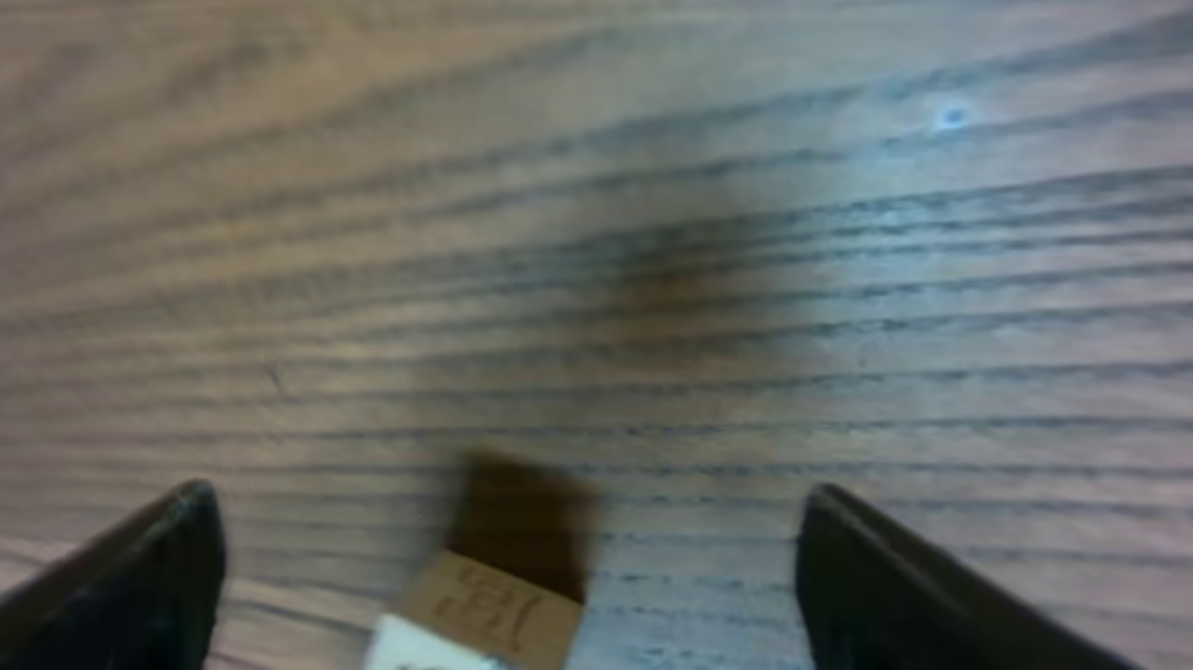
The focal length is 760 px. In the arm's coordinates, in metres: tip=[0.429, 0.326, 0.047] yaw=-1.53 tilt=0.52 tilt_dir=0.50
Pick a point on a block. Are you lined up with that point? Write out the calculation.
Block: pixel (475, 619)
Spot straight below the gripper: (574, 437)
Error right in the picture ~ -0.013 m
Error up in the picture ~ -0.027 m
Picture right, in the arm's axes = (cos(yaw), sin(yaw)) = (cos(-1.53), sin(-1.53)) = (0.041, -0.999)
Picture up, in the arm's axes = (-sin(yaw), cos(yaw)) = (0.999, 0.041)
Move = error right * picture right + error up * picture up = -0.013 * (0.041, -0.999) + (-0.027) * (0.999, 0.041) = (-0.028, 0.012) m
Target = tip + move = (0.429, 0.326) + (-0.028, 0.012) = (0.401, 0.338) m
Length of the move = sqrt((-0.028)**2 + 0.012**2) = 0.030 m
Lined up (within 0.02 m)? 0.030 >= 0.02, so no
